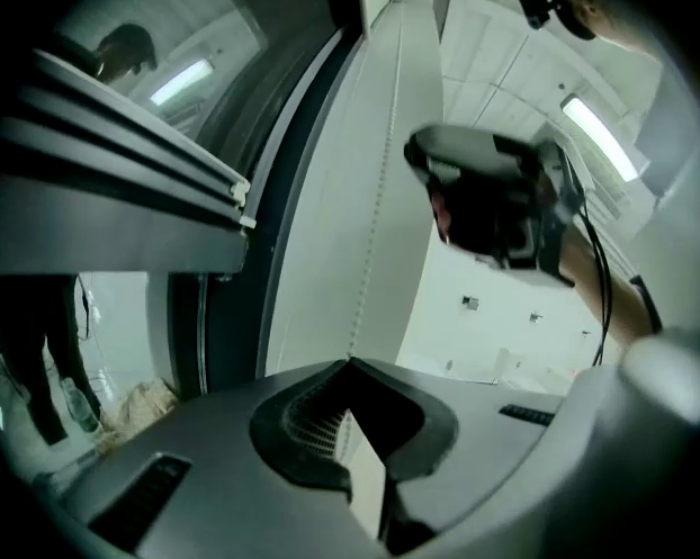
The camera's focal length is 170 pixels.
The surface at <484, 312> has a depth from the camera of 1.7 m.
The vector from the surface at <461, 273> to the surface at <191, 277> has a length of 2.3 m.
The surface at <461, 273> sits 1.8 m from the camera.
Seen from the camera, the surface at <233, 328> lies at a depth of 0.3 m.
From the lens, the surface at <443, 248> is about 1.9 m away.
In camera coordinates, the surface at <451, 258> has a depth of 1.9 m.
Checking the surface at <389, 375> against the surface at <191, 277>, the farther from the camera turns out to be the surface at <191, 277>.
